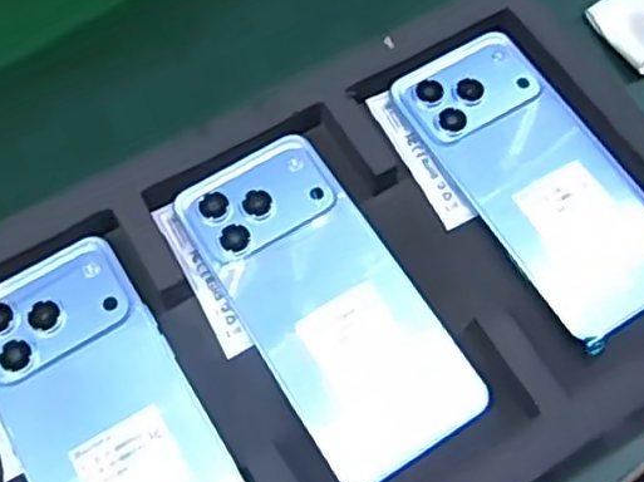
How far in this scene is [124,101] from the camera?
462 millimetres

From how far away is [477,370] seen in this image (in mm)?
357

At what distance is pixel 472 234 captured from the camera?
0.39m

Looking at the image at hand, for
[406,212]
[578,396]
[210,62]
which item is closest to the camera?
[578,396]

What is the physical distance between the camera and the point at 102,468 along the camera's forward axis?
341 millimetres

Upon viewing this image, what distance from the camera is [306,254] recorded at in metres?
0.38

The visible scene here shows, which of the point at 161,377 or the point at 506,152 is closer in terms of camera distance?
the point at 161,377

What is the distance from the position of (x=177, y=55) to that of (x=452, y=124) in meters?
0.17

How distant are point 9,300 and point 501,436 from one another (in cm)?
22.6

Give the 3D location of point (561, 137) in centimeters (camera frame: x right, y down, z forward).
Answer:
(12.1, -5.2, 40.4)

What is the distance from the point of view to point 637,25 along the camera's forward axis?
48.1 centimetres

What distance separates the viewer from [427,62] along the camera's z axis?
422mm

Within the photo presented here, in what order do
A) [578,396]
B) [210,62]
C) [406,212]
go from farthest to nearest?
[210,62], [406,212], [578,396]

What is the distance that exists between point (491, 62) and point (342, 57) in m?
0.08

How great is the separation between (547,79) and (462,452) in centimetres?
19.8

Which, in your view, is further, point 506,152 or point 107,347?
point 506,152

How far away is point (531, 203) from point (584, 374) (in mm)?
85

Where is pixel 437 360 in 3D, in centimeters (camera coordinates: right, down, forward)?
(5.2, 5.3, 36.1)

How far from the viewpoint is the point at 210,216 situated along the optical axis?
0.39m

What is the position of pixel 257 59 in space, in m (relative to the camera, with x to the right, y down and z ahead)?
(-0.037, -0.105, 0.461)

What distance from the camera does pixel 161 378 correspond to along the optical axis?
0.36 metres

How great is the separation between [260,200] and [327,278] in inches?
1.97

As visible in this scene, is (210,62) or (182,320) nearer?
(182,320)
